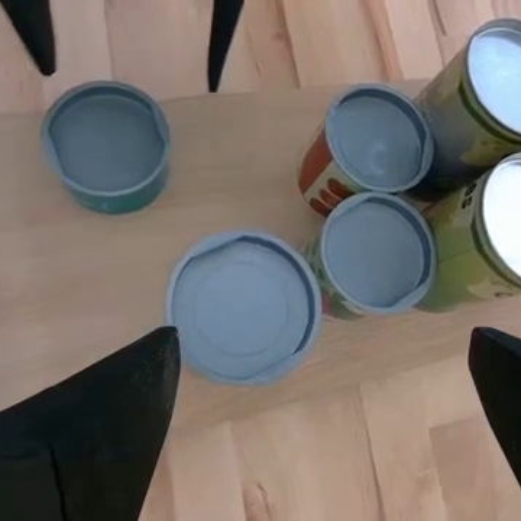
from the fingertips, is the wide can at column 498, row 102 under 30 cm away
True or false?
true

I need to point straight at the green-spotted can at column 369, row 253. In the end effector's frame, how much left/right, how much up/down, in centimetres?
right 3.2 cm, down 2.5 cm

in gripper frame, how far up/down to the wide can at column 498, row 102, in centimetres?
up 5.0 cm

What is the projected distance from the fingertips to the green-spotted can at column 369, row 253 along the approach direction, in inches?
5.3 in

